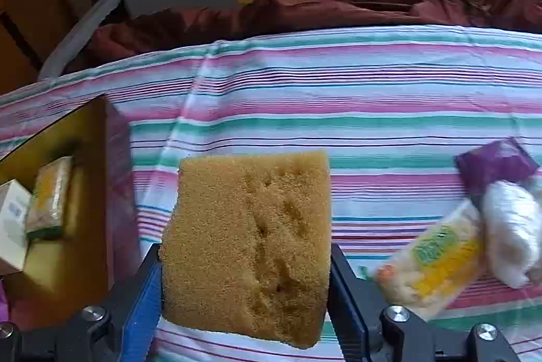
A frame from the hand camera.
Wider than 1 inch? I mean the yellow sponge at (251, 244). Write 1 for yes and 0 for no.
1
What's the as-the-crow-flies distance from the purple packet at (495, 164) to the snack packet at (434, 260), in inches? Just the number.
3.5
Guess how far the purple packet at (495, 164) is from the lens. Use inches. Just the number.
7.3
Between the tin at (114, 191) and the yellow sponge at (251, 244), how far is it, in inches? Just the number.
7.1
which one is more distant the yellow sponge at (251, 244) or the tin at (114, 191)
tin
